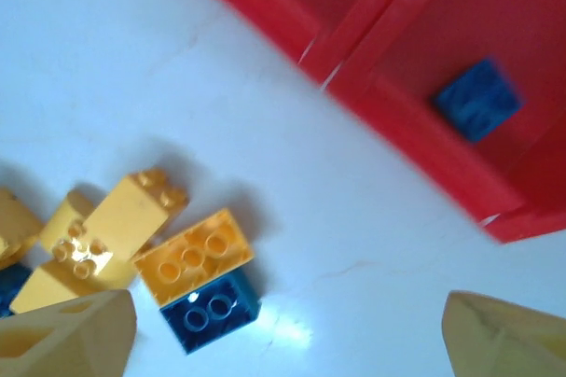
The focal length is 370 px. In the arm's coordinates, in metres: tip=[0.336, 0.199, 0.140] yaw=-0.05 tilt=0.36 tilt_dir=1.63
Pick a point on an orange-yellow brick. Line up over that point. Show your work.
Orange-yellow brick: pixel (195, 258)
Where the gripper would land: (297, 212)
Gap right in the image ≈ -0.058 m
Gap up in the image ≈ -0.025 m
Image right, in the arm's axes = (cos(yaw), sin(yaw)) = (cos(-0.05), sin(-0.05)) = (0.999, -0.050)
Image up, in the arm's axes = (-sin(yaw), cos(yaw)) = (0.050, 0.999)
Move = gap right × image right + gap up × image up = -0.058 × (0.999, -0.050) + (-0.025) × (0.050, 0.999) = (-0.059, -0.022) m
Target = tip + move = (0.336, 0.199) + (-0.059, -0.022) = (0.277, 0.177) m
Length of the move = √((-0.059)² + (-0.022)²) = 0.063 m
Lined up to begin with (within 0.02 m)? 0.063 ≥ 0.02, so no
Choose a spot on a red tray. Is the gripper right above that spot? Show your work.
Red tray: pixel (409, 113)
Where the gripper would land: (297, 212)
Gap right in the image ≈ 0.049 m
Gap up in the image ≈ 0.055 m
Image right, in the arm's axes = (cos(yaw), sin(yaw)) = (cos(-0.05), sin(-0.05)) = (0.999, -0.050)
Image up, in the arm's axes = (-sin(yaw), cos(yaw)) = (0.050, 0.999)
Move = gap right × image right + gap up × image up = 0.049 × (0.999, -0.050) + 0.055 × (0.050, 0.999) = (0.052, 0.052) m
Target = tip + move = (0.336, 0.199) + (0.052, 0.052) = (0.388, 0.251) m
Length of the move = √(0.052² + 0.052²) = 0.074 m
Lined up (within 0.02 m)? 0.074 ≥ 0.02, so no
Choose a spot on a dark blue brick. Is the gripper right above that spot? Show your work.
Dark blue brick: pixel (212, 314)
Where the gripper would land: (297, 212)
Gap right in the image ≈ -0.048 m
Gap up in the image ≈ -0.056 m
Image right, in the arm's axes = (cos(yaw), sin(yaw)) = (cos(-0.05), sin(-0.05)) = (0.999, -0.050)
Image up, in the arm's axes = (-sin(yaw), cos(yaw)) = (0.050, 0.999)
Move = gap right × image right + gap up × image up = -0.048 × (0.999, -0.050) + (-0.056) × (0.050, 0.999) = (-0.051, -0.054) m
Target = tip + move = (0.336, 0.199) + (-0.051, -0.054) = (0.285, 0.145) m
Length of the move = √((-0.051)² + (-0.054)²) = 0.074 m
Lined up (within 0.02 m)? 0.074 ≥ 0.02, so no
